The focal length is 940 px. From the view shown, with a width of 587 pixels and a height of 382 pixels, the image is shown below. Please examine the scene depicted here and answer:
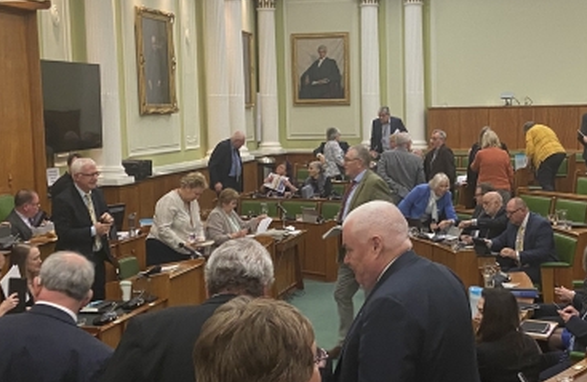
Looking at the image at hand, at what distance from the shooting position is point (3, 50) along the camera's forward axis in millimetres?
10214

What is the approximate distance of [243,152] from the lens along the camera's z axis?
57.4 feet

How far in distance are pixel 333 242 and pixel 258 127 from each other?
7163mm

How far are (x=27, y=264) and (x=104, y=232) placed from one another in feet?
7.67

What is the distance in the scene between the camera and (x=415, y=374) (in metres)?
2.91

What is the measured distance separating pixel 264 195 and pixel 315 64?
5702 millimetres

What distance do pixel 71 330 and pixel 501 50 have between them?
16.0 m

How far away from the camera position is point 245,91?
17.9 metres

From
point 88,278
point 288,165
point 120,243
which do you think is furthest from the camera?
point 288,165

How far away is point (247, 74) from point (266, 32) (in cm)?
113

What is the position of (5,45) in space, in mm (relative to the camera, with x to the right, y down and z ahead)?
(-3045, -1545, 10246)

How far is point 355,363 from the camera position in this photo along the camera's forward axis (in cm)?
302

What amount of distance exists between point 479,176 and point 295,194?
3.51 m

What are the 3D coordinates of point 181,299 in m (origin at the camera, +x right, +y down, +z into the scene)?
(-0.98, 0.96, 8.36)

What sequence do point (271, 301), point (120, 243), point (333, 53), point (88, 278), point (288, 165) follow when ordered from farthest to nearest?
point (333, 53) → point (288, 165) → point (120, 243) → point (88, 278) → point (271, 301)

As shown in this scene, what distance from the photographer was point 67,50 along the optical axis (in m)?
12.3

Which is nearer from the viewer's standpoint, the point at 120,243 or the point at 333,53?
the point at 120,243

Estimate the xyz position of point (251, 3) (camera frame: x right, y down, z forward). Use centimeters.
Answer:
(-80, -369, 1864)

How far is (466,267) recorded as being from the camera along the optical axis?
9250mm

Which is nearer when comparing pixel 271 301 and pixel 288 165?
pixel 271 301

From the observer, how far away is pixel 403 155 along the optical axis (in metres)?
11.0

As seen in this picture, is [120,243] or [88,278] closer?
[88,278]

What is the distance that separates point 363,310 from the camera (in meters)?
2.99
